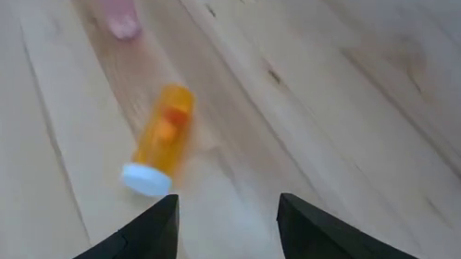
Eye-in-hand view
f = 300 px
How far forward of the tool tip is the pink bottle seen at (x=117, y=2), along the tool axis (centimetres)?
11.6
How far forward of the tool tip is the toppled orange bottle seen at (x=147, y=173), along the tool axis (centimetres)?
4.1
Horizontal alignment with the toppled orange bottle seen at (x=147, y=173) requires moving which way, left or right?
left
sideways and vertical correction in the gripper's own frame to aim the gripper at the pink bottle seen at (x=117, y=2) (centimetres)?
6.5 to the left / 8.1 up
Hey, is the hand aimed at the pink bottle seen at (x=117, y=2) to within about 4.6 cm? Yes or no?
No
